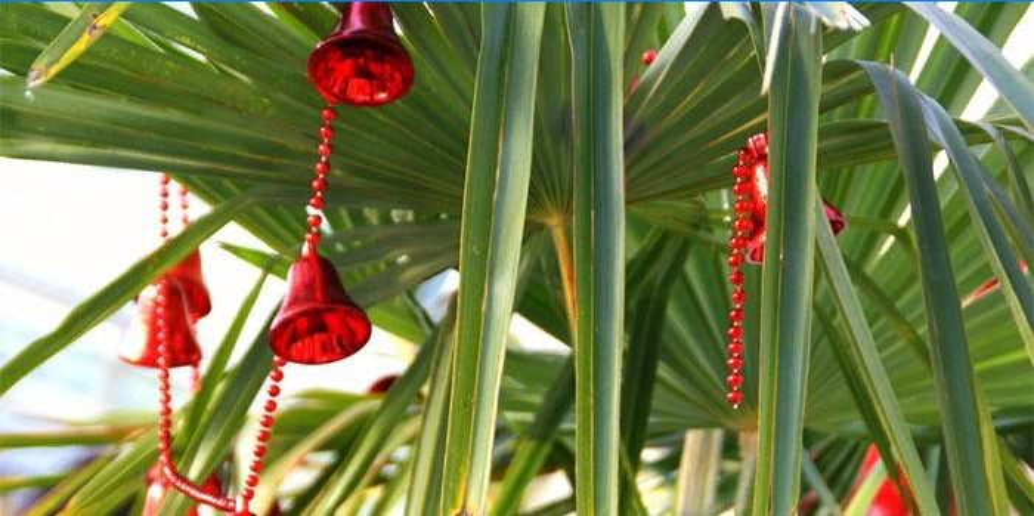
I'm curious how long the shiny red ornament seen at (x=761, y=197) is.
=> 51 mm
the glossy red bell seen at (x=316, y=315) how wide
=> 50 mm
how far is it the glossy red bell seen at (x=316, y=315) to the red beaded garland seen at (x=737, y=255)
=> 188 mm
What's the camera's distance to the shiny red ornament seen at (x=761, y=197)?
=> 1117 mm
